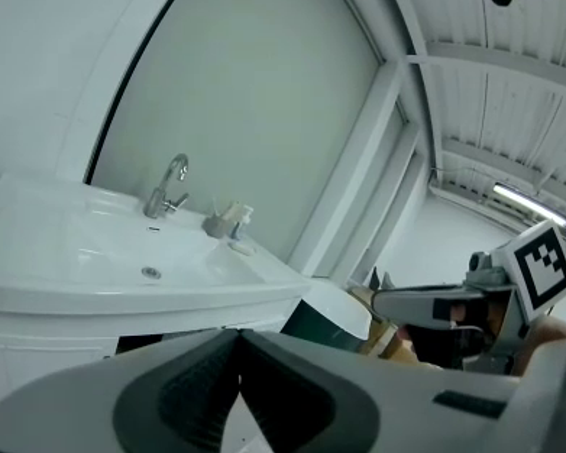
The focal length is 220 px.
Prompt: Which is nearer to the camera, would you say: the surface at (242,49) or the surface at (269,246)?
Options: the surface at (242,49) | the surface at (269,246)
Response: the surface at (242,49)

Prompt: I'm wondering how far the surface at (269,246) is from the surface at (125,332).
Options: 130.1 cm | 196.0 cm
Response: 130.1 cm

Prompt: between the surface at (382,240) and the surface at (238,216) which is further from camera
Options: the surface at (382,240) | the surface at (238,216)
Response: the surface at (382,240)

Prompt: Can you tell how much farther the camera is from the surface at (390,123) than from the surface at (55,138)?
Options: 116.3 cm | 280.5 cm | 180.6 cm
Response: 180.6 cm

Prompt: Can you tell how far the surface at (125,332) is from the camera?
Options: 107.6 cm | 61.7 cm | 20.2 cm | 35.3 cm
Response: 35.3 cm

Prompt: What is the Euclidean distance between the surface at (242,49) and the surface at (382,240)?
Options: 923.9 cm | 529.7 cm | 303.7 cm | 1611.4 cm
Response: 303.7 cm

